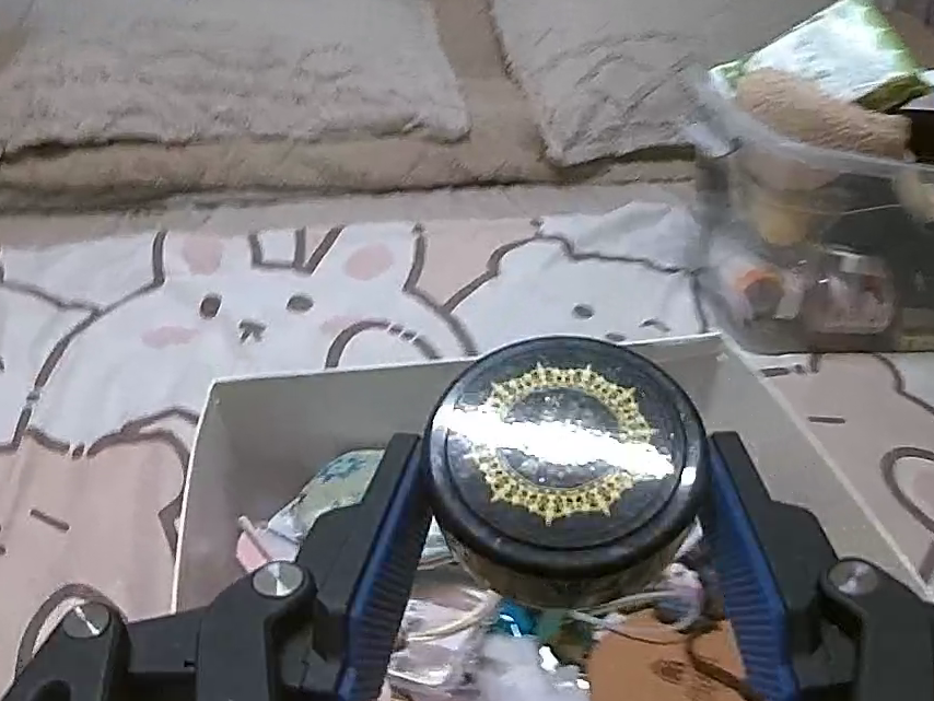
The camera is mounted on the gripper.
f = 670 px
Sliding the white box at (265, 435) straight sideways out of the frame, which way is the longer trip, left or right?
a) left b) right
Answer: b) right
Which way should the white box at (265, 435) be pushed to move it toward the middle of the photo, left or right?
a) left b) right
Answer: b) right
